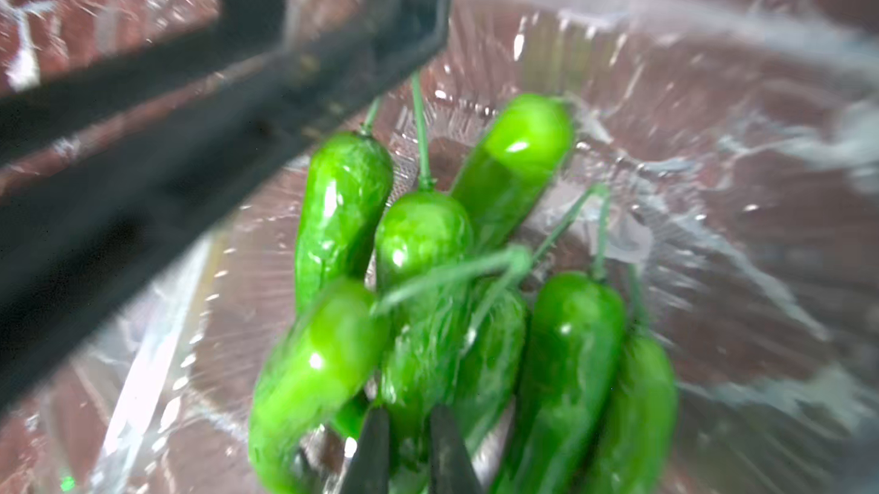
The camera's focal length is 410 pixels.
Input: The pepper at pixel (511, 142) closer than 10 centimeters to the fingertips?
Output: yes
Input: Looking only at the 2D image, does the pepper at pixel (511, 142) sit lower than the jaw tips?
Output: no
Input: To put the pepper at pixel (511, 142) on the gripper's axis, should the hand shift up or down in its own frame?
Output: up
